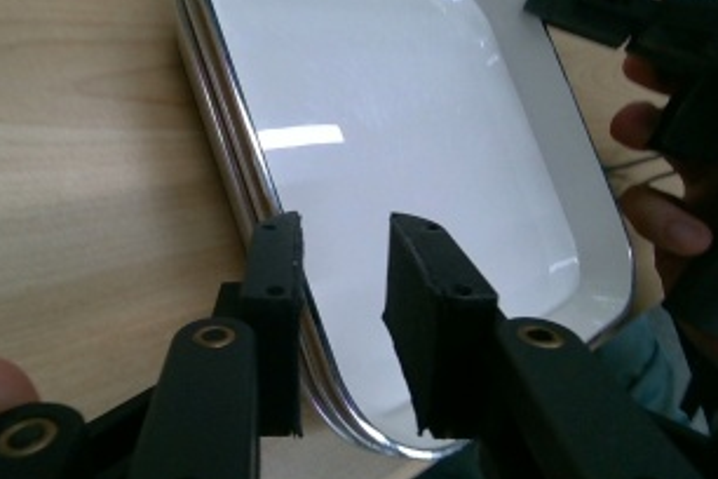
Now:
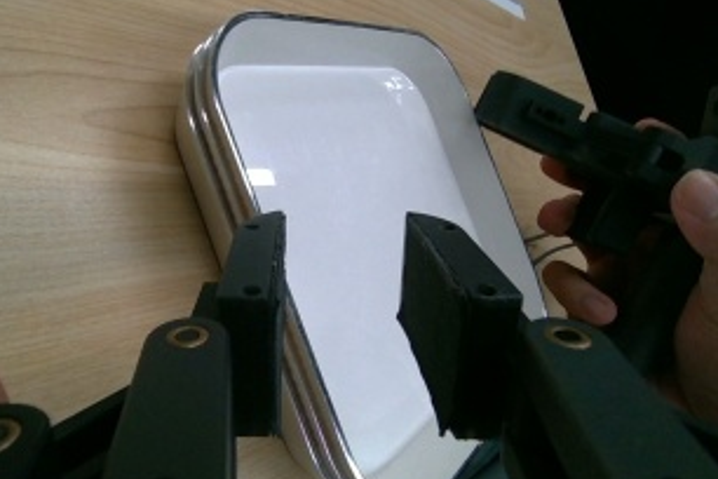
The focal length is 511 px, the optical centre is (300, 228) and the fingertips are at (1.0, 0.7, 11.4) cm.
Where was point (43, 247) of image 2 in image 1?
[39, 231]
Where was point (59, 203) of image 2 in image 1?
[55, 182]
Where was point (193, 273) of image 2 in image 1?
[211, 246]
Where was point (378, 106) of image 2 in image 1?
[428, 24]
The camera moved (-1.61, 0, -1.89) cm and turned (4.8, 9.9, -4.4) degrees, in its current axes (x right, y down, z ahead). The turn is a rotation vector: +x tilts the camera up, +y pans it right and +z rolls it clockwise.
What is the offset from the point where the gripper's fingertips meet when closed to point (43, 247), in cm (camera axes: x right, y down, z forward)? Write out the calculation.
Same point in image 1: (39, 231)
Lens distortion: small
With the camera's turn undone = (39, 231) rotated by (-4.8, -9.9, 4.4) degrees = (-86, 251)
Parallax in x = -86 − 43 = -129 px
Pixels from centre = -86 − 300 = -386 px
Depth = (focal length × move right − pixels from centre × move ahead) ÷ parallax = (511 × (-1.61) − (-386) × (-1.89)) ÷ (-129) = (-822.71 − 729.54) ÷ (-129) = -1552.25 ÷ (-129) = 12.0 cm
Right of the camera = (x − centre x) × depth ÷ focal length = (43 − 300) × 12.0 ÷ 511 = -6.0 cm
Down from the camera = (y − centre y) × depth ÷ focal length = (247 − 228) × 12.0 ÷ 511 = 0.4 cm
From the fingertips = (right, down, depth) − fingertips = (-6.0, 0.4, 12.0) − (1.0, 0.7, 11.4) = (-7.0, -0.3, 0.6) cm
Would closing now pinch that exact spot? no
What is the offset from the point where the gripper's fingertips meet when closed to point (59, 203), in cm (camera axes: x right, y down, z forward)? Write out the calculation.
Same point in image 1: (55, 182)
Lens distortion: small
With the camera's turn undone = (55, 182) rotated by (-4.8, -9.9, 4.4) degrees = (-59, 198)
Parallax in x = -59 − 59 = -118 px
Pixels from centre = -59 − 300 = -359 px
Depth = (focal length × move right − pixels from centre × move ahead) ÷ parallax = (511 × (-1.61) − (-359) × (-1.89)) ÷ (-118) = (-822.71 − 678.51) ÷ (-118) = -1501.22 ÷ (-118) = 12.7 cm
Right of the camera = (x − centre x) × depth ÷ focal length = (59 − 300) × 12.7 ÷ 511 = -6.0 cm
Down from the camera = (y − centre y) × depth ÷ focal length = (203 − 228) × 12.7 ÷ 511 = -0.6 cm
From the fingertips = (right, down, depth) − fingertips = (-6.0, -0.6, 12.7) − (1.0, 0.7, 11.4) = (-7.0, -1.3, 1.3) cm
Would closing now pinch that exact spot? no
